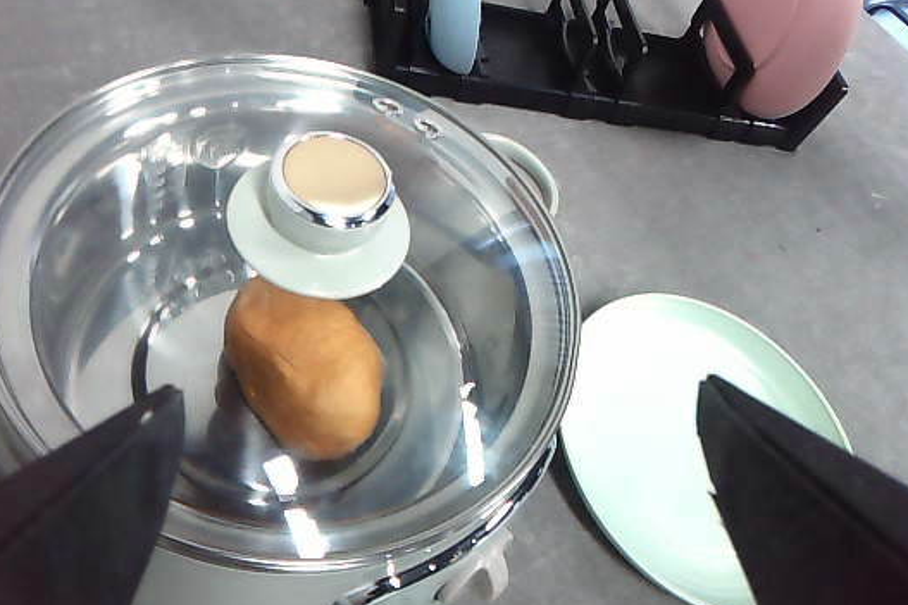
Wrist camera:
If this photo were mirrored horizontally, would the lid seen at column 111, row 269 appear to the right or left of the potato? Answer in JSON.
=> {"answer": "right"}
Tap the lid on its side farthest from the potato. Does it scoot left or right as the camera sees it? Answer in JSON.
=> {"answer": "right"}
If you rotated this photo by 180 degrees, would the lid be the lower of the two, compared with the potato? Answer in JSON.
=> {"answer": "yes"}
